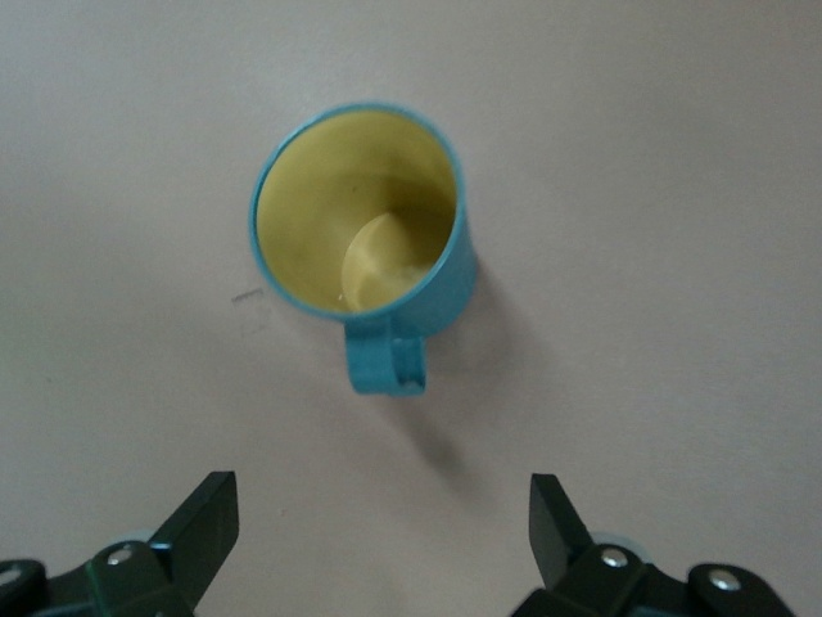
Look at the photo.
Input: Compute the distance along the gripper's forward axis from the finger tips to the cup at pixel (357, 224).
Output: 115 mm.
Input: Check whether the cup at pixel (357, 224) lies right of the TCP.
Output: No.
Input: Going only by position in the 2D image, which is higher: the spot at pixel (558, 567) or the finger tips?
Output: The finger tips.
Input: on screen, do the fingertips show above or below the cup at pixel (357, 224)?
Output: Below.
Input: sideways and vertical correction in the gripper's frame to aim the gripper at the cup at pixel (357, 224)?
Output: 21 mm left, then 101 mm up.
